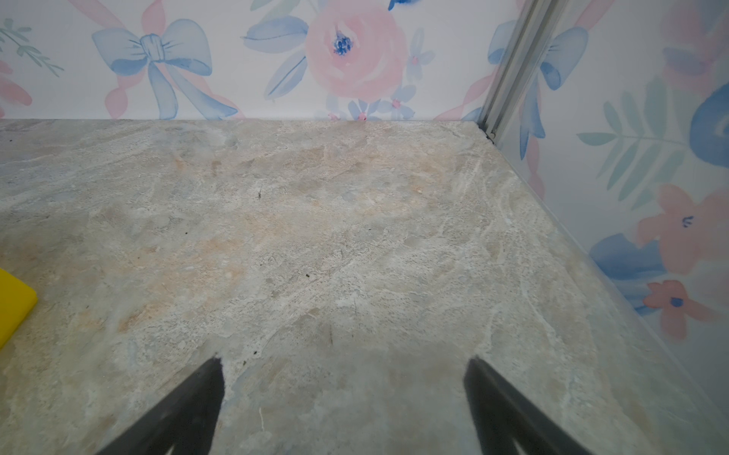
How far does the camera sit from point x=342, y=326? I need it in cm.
About 18.7 centimeters from the camera.
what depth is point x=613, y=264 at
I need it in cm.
Point x=613, y=264 sits about 27.2 centimeters away.
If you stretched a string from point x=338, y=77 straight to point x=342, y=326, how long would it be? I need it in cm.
Looks like 33.0 centimeters.
